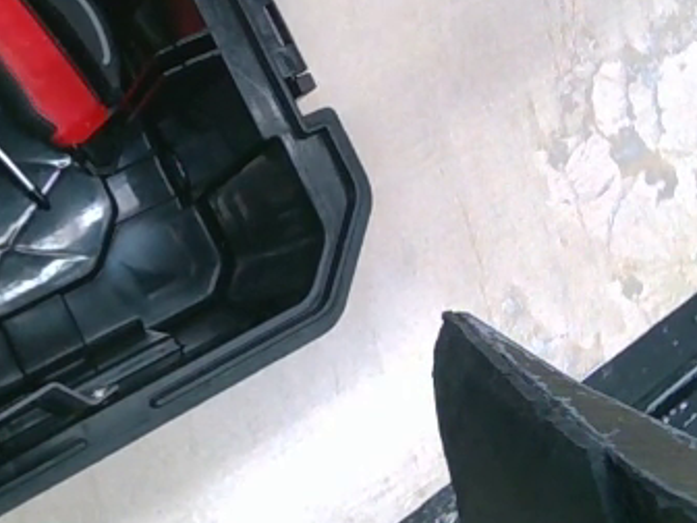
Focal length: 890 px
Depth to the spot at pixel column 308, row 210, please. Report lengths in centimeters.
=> 32
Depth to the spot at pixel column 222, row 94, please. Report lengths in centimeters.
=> 32
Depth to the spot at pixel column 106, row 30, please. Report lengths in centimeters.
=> 37
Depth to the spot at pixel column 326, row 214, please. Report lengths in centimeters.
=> 32
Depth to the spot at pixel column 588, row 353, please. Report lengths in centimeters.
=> 48
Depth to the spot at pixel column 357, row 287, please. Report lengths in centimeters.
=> 43
